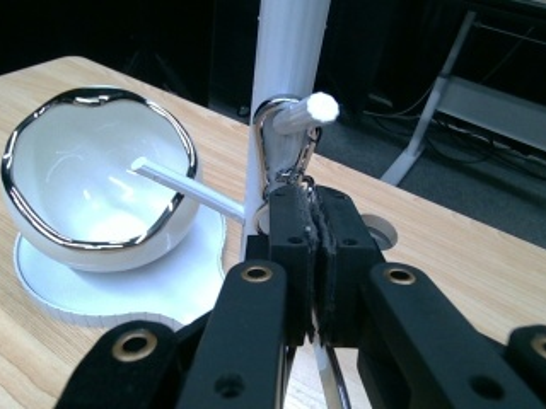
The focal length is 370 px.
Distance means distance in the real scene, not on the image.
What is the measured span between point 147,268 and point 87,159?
99 millimetres

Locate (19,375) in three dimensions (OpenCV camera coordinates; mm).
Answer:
(-161, 109, 235)

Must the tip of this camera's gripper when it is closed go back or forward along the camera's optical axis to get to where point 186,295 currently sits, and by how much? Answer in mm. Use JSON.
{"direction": "forward", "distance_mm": 163}

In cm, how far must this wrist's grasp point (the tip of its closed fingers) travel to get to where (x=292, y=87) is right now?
4.3

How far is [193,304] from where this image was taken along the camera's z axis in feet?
0.886

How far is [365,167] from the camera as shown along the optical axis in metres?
1.547

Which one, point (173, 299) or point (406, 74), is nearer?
point (173, 299)

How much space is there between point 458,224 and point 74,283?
359 millimetres

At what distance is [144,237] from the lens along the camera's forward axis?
9.37 inches

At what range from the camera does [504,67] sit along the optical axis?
1476 mm

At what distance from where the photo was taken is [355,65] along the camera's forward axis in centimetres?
153.9

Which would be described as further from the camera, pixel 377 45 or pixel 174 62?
pixel 174 62

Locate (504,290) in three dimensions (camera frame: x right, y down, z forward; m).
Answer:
(0.204, 0.076, 0.324)

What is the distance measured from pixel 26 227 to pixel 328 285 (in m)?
0.225

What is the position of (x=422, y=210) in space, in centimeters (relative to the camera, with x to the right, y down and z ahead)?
(16.0, 0.6, 39.6)

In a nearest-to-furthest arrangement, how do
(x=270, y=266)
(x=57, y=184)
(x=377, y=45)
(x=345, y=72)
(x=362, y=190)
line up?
1. (x=270, y=266)
2. (x=57, y=184)
3. (x=362, y=190)
4. (x=377, y=45)
5. (x=345, y=72)

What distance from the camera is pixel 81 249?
0.230 m

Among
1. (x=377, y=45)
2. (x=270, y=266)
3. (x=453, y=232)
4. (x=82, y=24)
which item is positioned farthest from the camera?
(x=377, y=45)

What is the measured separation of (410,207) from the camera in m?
0.397

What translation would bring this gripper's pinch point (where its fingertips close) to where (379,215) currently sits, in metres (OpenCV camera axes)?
(0.101, 0.005, 0.270)

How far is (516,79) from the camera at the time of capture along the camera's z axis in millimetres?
1478

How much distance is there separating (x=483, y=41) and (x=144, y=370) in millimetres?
1774

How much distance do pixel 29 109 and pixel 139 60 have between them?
3.499ft

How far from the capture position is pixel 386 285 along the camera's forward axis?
0.226 feet

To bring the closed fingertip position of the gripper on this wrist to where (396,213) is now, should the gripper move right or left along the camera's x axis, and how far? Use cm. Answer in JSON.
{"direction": "right", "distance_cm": 12.0}

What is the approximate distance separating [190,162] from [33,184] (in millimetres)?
110

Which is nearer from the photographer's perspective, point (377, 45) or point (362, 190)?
point (362, 190)
